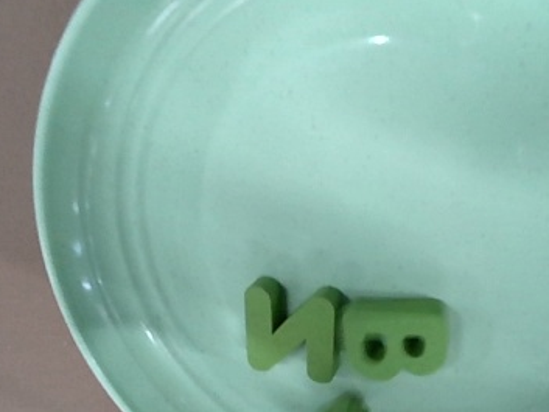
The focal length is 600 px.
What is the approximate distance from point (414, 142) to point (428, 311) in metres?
0.049

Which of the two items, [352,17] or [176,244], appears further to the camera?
[176,244]

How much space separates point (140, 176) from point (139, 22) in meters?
0.047

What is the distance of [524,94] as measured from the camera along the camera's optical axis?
14.8cm

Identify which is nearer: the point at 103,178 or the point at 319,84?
the point at 319,84

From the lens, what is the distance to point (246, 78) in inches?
6.76

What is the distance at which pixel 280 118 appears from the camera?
0.569 ft

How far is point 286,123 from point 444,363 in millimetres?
87

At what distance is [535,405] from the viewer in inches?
6.78

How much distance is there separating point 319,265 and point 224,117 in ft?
0.171

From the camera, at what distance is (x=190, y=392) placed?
0.208 m

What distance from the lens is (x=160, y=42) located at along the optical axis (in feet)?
0.554

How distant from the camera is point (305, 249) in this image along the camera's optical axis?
185 mm

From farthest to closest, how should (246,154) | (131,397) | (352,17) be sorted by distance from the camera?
(131,397) > (246,154) > (352,17)

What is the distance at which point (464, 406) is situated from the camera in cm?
18.1

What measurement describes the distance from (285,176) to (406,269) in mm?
45

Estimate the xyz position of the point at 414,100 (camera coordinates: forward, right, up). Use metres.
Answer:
(0.159, 0.037, 0.028)

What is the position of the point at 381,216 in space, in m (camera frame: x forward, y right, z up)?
(0.173, 0.031, -0.003)

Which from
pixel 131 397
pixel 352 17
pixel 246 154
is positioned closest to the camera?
pixel 352 17

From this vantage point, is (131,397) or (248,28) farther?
(131,397)

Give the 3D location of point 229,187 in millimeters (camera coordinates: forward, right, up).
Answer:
(186, -13, 5)

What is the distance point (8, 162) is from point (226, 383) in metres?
0.106

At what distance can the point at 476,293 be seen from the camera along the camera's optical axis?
0.557ft
